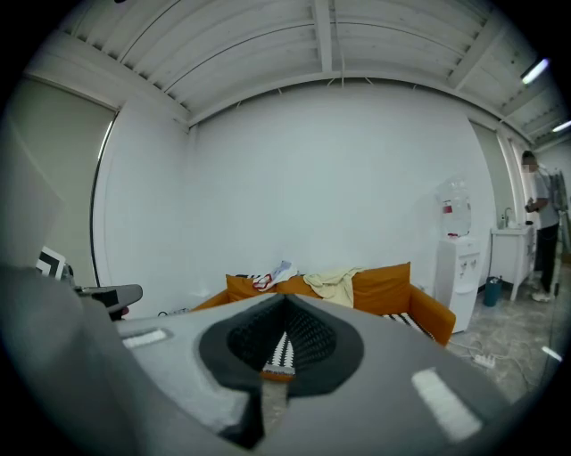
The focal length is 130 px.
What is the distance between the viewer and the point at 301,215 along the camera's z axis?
1.179 m

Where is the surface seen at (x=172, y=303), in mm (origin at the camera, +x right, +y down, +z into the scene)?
(-1286, 864, 1127)

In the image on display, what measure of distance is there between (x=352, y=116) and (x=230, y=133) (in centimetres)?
140.0

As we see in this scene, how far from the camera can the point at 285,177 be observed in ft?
3.999

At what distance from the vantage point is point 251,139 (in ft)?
4.321

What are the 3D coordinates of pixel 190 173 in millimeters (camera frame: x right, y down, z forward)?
(-1254, -701, 1471)

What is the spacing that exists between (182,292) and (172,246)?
0.573 metres

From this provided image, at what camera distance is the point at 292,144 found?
3.957 feet

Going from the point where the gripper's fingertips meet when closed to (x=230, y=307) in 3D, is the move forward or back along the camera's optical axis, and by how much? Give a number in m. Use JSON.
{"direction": "back", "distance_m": 0.027}

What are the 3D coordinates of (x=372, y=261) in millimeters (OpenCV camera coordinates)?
(736, 297, 1027)

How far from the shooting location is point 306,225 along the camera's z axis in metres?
1.168

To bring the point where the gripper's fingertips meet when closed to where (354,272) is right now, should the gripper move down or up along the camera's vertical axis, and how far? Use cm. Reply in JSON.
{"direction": "down", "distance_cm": 27.6}

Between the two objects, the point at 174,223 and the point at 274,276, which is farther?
the point at 174,223

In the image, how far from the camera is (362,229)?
1053 millimetres

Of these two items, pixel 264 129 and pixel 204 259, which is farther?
pixel 204 259

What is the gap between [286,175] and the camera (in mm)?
1214

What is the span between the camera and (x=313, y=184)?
1156mm

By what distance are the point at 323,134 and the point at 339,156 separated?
0.280 metres

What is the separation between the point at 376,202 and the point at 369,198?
74mm

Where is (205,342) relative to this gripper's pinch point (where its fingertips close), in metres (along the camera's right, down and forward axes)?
(-0.029, -0.002, -0.063)

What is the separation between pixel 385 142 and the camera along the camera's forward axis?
991 mm

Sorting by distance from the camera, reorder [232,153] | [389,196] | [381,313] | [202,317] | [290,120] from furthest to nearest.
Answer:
[232,153]
[290,120]
[389,196]
[381,313]
[202,317]

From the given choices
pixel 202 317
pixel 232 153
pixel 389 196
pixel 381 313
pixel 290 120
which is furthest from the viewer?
pixel 232 153

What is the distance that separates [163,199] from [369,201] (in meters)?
2.119

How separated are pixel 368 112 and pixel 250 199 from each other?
5.068ft

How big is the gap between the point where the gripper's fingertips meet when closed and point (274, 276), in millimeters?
955

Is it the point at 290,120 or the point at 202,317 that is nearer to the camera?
the point at 202,317
